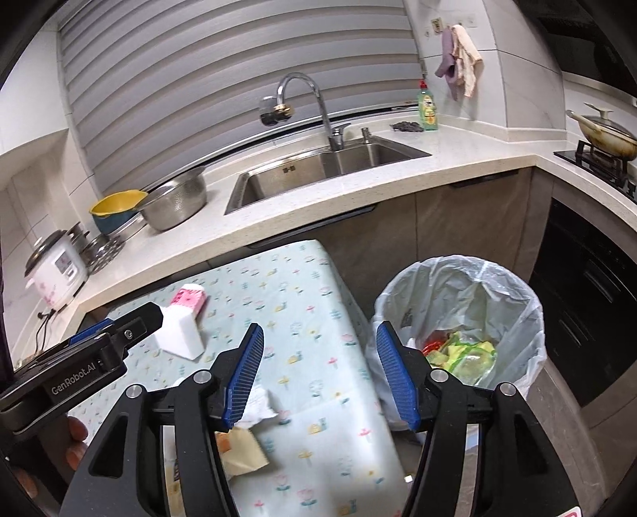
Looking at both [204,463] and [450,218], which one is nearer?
[204,463]

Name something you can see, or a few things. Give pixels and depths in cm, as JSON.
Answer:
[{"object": "white bag", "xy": [458, 302], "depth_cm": 39.6}]

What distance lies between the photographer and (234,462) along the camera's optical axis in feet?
0.520

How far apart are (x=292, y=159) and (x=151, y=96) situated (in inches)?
28.24

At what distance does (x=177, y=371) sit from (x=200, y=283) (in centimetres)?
21.9

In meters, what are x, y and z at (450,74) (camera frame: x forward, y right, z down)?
(0.632, 0.506, -0.745)

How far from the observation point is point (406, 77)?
2.768 ft

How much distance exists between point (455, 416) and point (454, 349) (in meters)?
0.333

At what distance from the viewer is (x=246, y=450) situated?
17.4cm

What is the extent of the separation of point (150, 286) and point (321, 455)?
21.93 inches

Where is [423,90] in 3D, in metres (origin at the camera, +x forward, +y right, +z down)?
(0.748, 0.421, -0.724)

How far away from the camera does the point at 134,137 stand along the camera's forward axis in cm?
74.7

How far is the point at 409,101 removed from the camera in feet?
3.024

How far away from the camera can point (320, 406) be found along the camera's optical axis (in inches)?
9.36

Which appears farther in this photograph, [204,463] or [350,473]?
[350,473]

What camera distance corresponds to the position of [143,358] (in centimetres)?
35.4

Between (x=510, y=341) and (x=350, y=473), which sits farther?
(x=510, y=341)

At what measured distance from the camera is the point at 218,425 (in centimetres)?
6.1
